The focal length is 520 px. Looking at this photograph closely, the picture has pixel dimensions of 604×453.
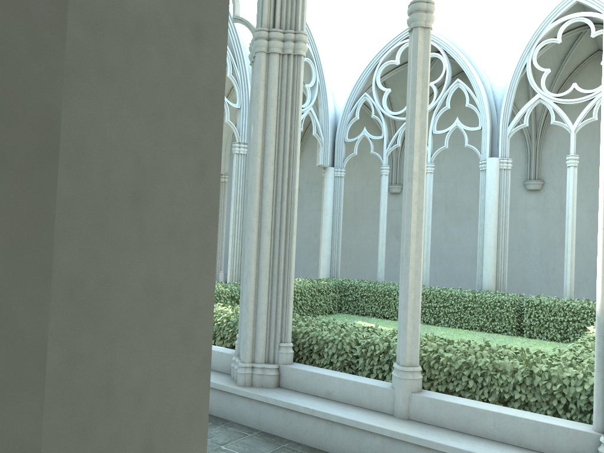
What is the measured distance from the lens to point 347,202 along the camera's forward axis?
19.8 meters

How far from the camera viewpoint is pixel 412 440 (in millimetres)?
4142

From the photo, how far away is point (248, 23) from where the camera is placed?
19.8ft

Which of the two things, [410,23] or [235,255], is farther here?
[235,255]

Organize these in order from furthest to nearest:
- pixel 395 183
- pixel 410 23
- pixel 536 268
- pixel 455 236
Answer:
pixel 395 183 > pixel 455 236 > pixel 536 268 > pixel 410 23

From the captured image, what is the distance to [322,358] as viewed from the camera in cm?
563

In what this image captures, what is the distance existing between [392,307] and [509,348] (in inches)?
302

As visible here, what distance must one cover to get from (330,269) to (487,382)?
1051 cm

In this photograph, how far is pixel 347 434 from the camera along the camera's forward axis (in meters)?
4.54

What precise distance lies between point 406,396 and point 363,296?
29.3 feet

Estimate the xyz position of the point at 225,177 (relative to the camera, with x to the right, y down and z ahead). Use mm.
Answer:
(-2592, -1671, 17750)

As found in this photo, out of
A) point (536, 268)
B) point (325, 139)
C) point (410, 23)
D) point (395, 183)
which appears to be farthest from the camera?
point (395, 183)

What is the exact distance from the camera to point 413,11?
4.71 meters

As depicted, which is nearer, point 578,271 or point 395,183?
point 578,271

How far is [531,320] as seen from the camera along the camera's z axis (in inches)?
428

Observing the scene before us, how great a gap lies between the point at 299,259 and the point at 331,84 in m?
7.36

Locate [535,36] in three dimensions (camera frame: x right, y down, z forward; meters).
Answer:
(5.42, -4.40, 12.14)

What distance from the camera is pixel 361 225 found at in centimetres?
1939

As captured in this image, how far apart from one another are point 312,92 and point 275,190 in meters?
9.43

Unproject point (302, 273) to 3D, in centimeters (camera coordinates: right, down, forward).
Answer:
(4, 187, 2082)

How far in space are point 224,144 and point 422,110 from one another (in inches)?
538

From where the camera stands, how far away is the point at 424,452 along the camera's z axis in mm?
4126
